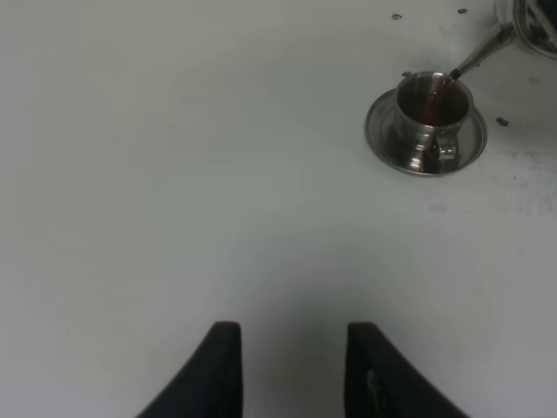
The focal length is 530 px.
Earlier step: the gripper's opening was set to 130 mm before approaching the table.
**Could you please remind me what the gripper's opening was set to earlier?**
It was set to 130 mm.

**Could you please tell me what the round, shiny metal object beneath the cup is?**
It is a metal saucer.

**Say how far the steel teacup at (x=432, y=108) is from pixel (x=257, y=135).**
~146 mm.

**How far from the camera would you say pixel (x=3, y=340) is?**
~355 mm.

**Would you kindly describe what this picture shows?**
A shiny metal cup on a matching saucer sits near the upper right of a pale surface, with small dark bits scattered around it and two dark gripper fingers at the bottom edge.

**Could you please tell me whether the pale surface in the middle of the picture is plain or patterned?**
It is plain, with only a soft, blurry sheen.

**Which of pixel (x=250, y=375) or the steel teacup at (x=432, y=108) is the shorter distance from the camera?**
Pixel (x=250, y=375).

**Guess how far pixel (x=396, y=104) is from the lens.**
~412 mm.

